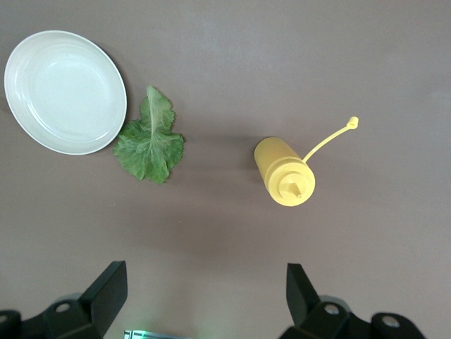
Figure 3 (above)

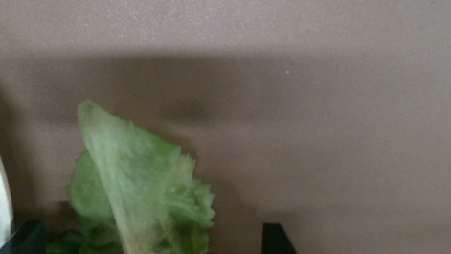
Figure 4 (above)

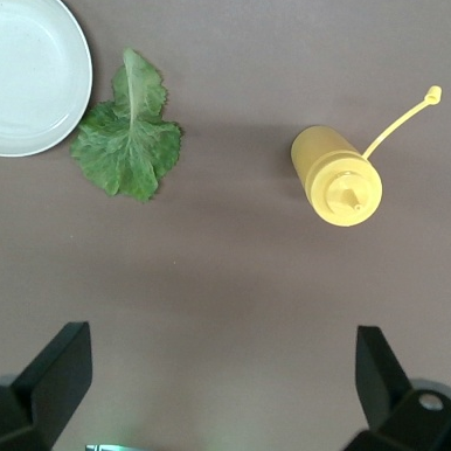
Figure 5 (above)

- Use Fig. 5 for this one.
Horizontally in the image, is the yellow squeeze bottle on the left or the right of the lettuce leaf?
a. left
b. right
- b.
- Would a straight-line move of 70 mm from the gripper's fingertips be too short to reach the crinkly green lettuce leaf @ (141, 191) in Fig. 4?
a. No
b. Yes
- a.
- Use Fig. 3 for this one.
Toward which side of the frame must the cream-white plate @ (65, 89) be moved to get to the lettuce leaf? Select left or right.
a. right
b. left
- a.
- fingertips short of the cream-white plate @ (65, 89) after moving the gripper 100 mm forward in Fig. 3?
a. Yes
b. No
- a.
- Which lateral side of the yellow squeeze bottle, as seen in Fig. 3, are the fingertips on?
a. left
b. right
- a.
